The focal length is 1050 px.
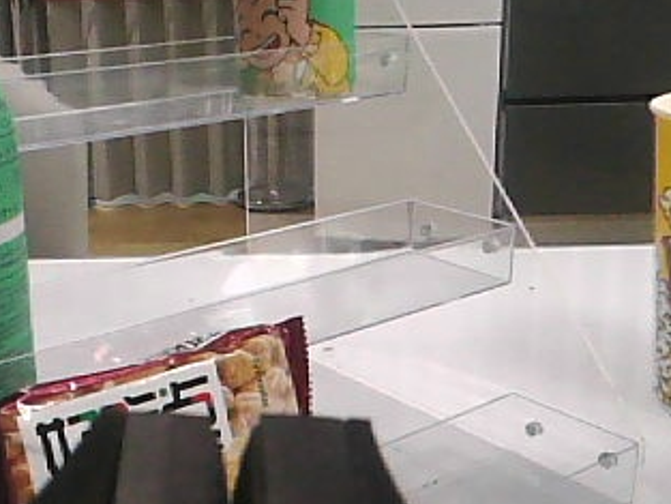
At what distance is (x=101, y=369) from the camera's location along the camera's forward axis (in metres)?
0.40

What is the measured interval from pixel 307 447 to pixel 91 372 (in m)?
0.30

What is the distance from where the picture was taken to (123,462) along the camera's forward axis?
102 mm

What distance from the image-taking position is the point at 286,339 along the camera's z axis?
421 millimetres

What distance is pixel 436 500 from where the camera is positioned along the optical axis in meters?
0.54

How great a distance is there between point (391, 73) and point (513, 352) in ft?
0.78

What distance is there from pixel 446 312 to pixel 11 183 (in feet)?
1.59

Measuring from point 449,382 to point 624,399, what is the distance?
10.5 centimetres

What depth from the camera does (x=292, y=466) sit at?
0.10 metres

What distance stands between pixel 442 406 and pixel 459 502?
0.12 m

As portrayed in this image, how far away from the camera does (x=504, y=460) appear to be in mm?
583

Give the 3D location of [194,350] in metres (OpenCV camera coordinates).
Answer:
(-0.054, 0.038, 0.399)

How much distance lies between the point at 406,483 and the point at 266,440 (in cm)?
46.2

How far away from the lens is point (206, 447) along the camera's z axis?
10.9cm

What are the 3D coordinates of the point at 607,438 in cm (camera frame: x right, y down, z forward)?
(15.1, 10.4, 60.8)

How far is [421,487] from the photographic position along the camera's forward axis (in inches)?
21.74

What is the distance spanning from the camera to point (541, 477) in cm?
56.6

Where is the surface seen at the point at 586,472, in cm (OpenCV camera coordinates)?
(12.8, 11.4, 56.0)
